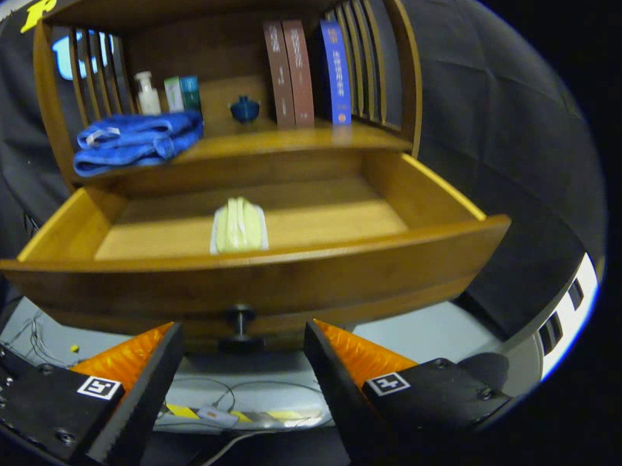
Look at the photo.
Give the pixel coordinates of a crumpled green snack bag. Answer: No crumpled green snack bag in this image.
is there a little blue lidded pot here
(Y/N) Answer: Y.
In this picture, how far from the camera is the small white bottle at x=146, y=93 in cm? Answer: 36.7cm.
please estimate depth for point x=343, y=319
In cm, please. Answer: 20.5cm.
what is distance of point x=290, y=229 to the camera
In cm, please. Answer: 36.3cm.
